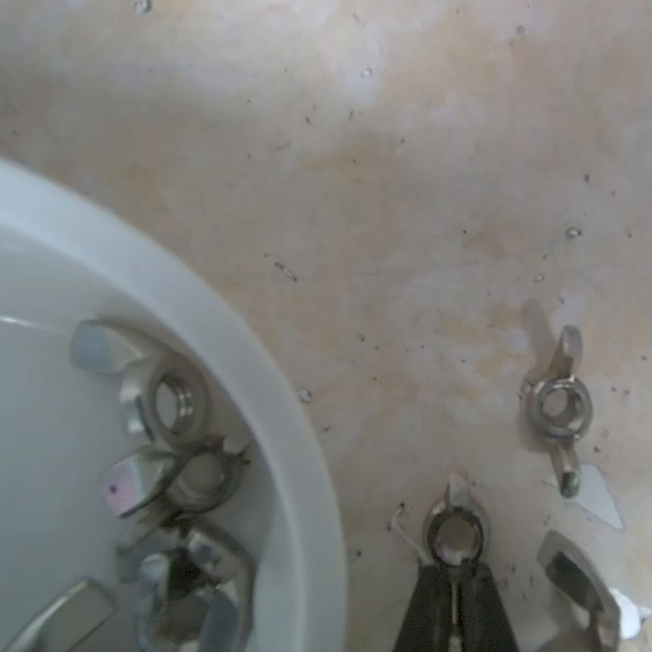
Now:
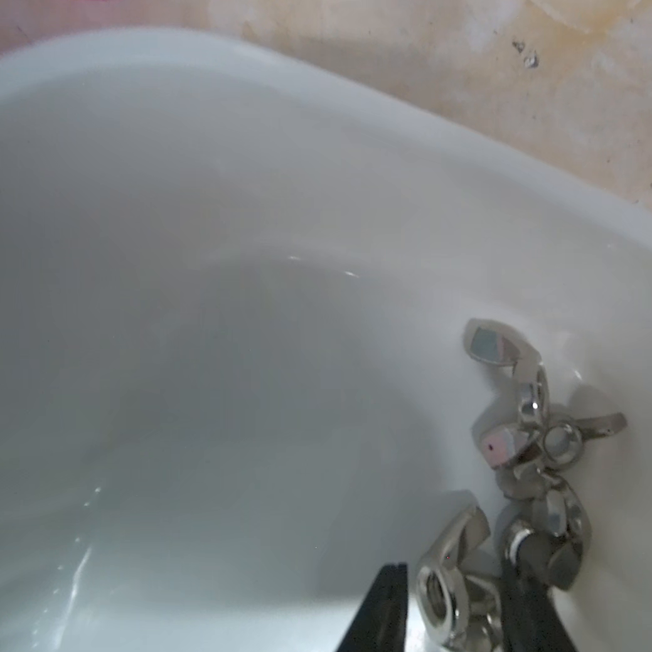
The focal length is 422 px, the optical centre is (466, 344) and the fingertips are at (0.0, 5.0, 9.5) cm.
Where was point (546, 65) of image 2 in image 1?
[161, 6]
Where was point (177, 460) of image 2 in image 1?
out of view
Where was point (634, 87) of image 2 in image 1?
[276, 6]
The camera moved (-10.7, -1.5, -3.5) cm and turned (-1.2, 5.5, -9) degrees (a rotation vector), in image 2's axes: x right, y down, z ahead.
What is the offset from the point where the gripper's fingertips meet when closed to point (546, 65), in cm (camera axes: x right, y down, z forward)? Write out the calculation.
Match in image 1: (161, 6)
Lens distortion: small
With the camera's turn undone = (161, 6) rotated by (1.2, -5.5, 9) degrees = (153, -86)
Disparity in x = 153 - 546 = -393 px
Pixels from centre = 153 - 466 = -313 px
Depth = (focal length * move right - pixels from centre * move ahead) / disparity = (422 * (-10.7) - (-313) * (-3.5)) / (-393) = (-4515.4 - 1095.5) / (-393) = -5610.9 / (-393) = 14.3 cm
Right of the camera ~ 2.7 cm
Down from the camera ~ -8.9 cm
Offset = (right, down, depth) - fingertips = (2.7, -8.9, 14.3) - (0.0, 5.0, 9.5) = (2.7, -13.9, 4.8) cm
Between the fingers? no
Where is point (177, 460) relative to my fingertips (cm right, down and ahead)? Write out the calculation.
Match in image 1: out of view, so can't triangulate
Estimated depth ~ 11.8 cm
Right of the camera ~ -8.1 cm
Down from the camera ~ 3.0 cm
Offset = (right, down, depth) - fingertips = (-8.1, 3.0, 11.8) - (0.0, 5.0, 9.5) = (-8.1, -2.0, 2.3) cm
Between the fingers? no
